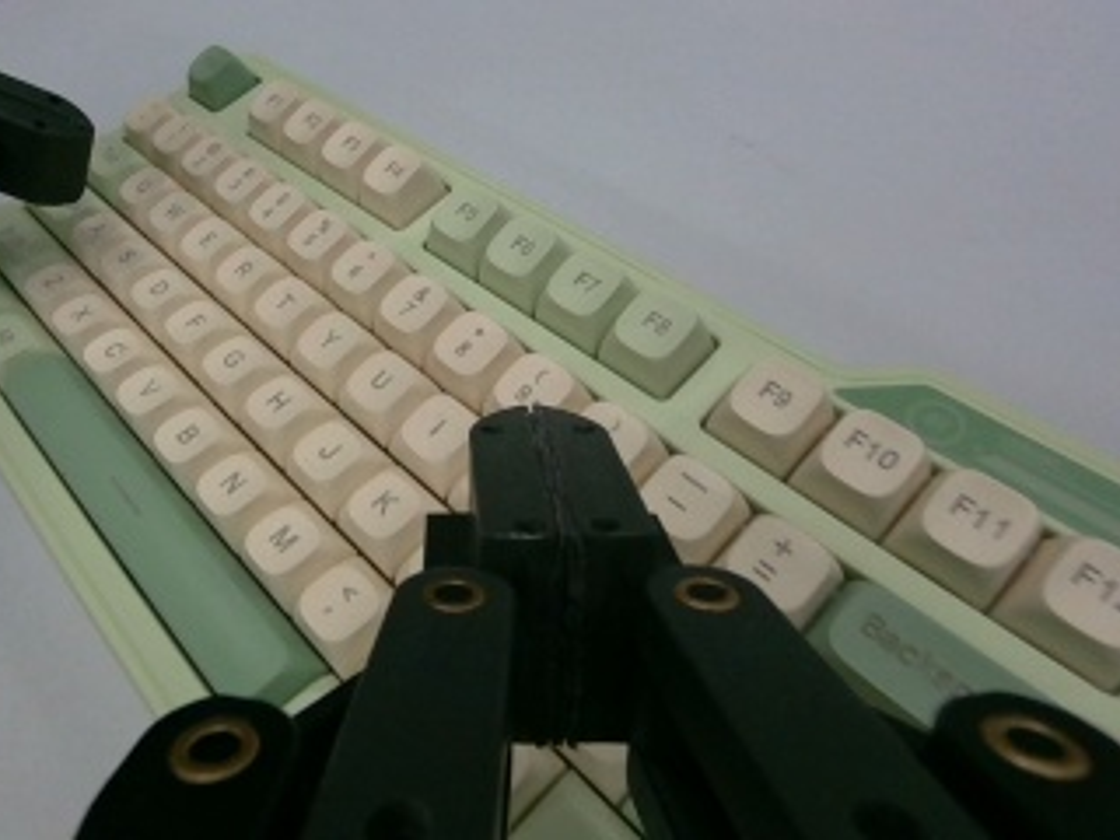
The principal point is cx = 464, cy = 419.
What is the 3D position of the green space bar relative to the camera, given as x, y, z in centimeters with axes x forward, y left, z up?
=> (14.0, 4.1, -4.1)
